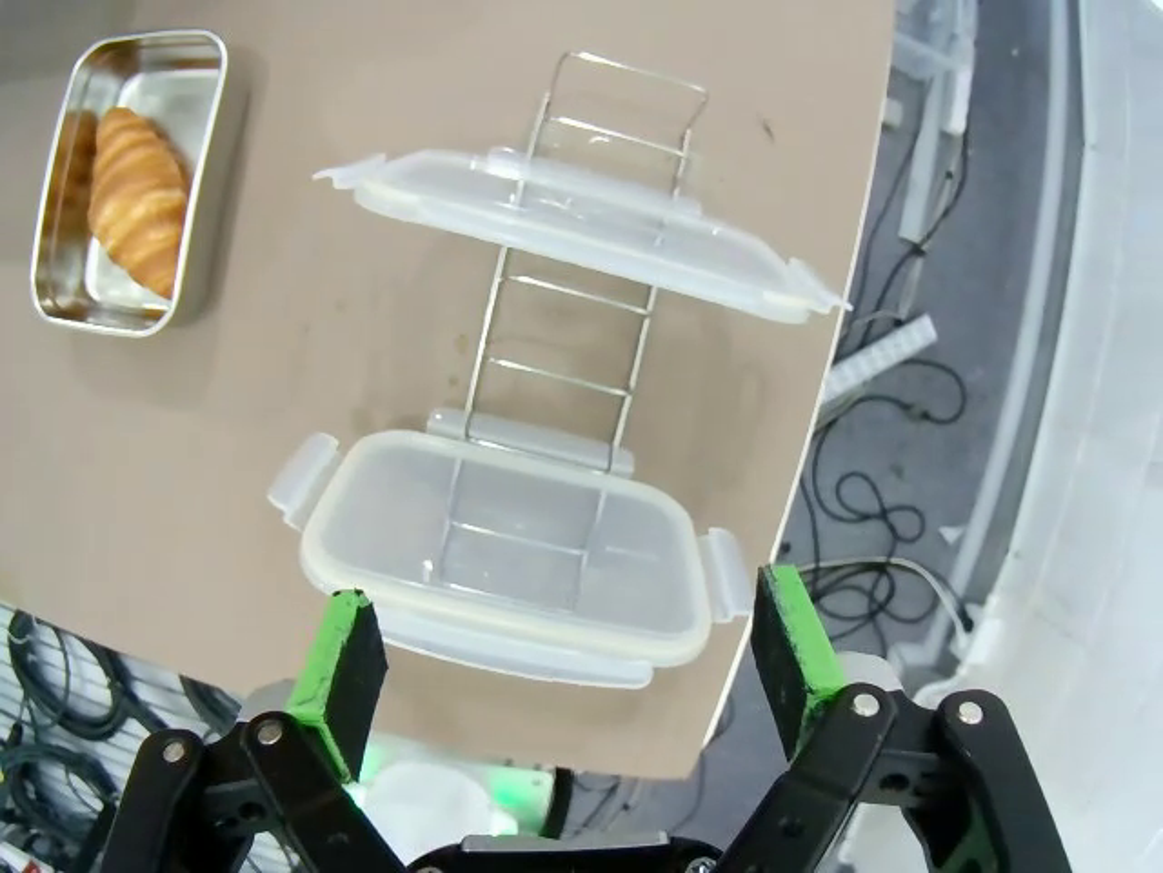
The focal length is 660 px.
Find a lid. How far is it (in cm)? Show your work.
Position in the image: (469, 537)
Opposite edges: (315, 509), (706, 593)
Size in pixels = √((706 − 315)² + (593 − 509)²) = 400 px
Actual size ≈ 18.5 cm
Depth = focal length × actual size ÷ size in pixels = 660 × 18.5 ÷ 400 = 30.5 cm
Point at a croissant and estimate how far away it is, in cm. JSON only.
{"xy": [139, 199], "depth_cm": 31.0}
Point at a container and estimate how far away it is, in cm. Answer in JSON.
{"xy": [171, 77], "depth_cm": 33.1}
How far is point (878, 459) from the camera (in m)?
1.378
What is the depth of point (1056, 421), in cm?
125.3
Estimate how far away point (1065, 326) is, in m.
1.249
